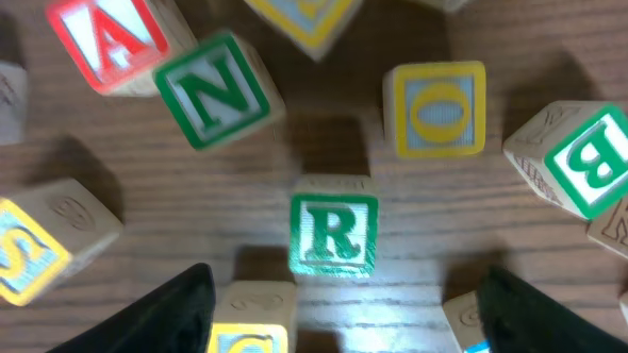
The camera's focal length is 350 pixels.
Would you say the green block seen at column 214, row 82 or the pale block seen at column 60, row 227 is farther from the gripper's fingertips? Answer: The pale block
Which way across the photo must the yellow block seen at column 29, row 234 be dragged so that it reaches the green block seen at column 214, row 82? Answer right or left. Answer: Right
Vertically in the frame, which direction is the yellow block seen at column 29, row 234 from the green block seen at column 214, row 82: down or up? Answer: Down
